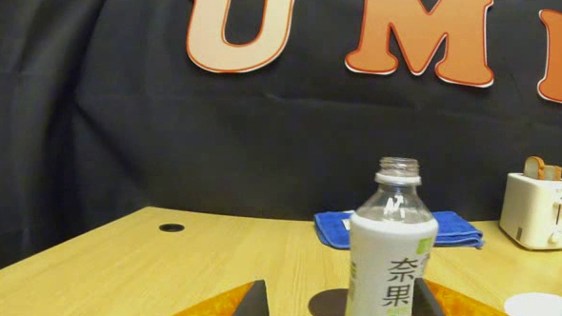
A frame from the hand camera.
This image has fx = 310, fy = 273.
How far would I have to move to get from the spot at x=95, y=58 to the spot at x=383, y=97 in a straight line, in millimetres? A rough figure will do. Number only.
807
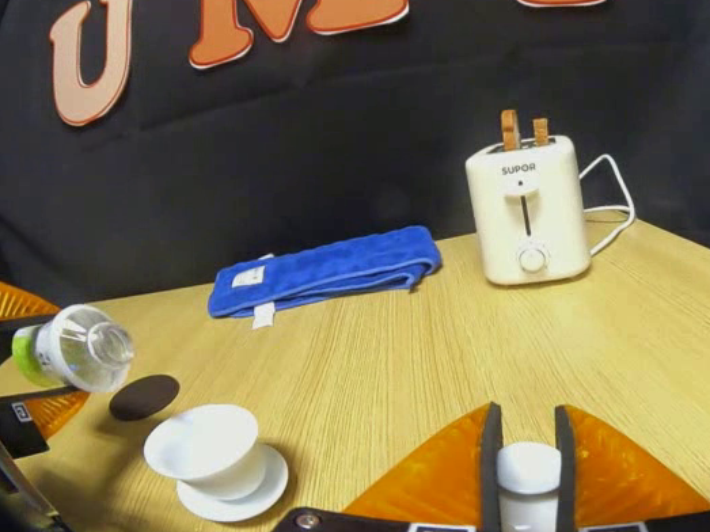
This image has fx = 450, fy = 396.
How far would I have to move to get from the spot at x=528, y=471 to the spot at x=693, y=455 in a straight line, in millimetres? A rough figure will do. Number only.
159
